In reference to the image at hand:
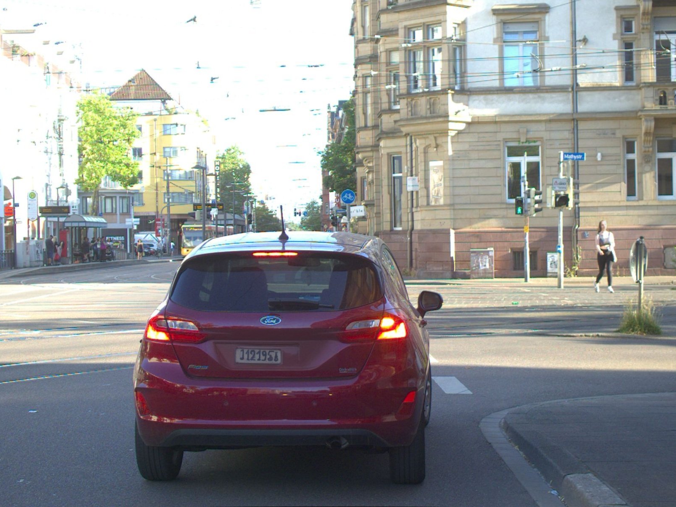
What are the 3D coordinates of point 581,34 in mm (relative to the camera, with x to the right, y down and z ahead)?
(8242, -7345, 48968)

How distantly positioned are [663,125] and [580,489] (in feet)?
135

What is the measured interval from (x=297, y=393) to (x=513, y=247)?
4209 cm

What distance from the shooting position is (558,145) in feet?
161

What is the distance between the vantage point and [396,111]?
186ft

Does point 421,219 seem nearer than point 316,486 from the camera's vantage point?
No

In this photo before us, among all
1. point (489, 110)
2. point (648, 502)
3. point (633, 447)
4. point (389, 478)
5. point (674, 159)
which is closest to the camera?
point (648, 502)

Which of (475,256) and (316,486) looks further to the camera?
(475,256)

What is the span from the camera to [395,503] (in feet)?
26.2

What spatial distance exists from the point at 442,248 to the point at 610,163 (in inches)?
250

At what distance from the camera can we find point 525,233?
162ft

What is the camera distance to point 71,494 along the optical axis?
8289mm

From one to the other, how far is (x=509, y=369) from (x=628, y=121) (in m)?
34.3

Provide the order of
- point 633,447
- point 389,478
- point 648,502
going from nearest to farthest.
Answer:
point 648,502
point 389,478
point 633,447

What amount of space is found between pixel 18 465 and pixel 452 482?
9.15 ft

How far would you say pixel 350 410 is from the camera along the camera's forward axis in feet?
24.9

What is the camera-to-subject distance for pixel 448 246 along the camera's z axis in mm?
49899

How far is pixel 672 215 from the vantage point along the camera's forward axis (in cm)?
4865

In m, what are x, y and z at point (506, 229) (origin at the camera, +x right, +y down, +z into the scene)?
(5.75, -0.82, 49.38)

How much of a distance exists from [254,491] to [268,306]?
1203 mm

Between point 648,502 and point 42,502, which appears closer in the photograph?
point 648,502

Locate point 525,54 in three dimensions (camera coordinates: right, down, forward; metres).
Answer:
(6.45, -6.80, 49.82)

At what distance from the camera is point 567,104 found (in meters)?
49.1
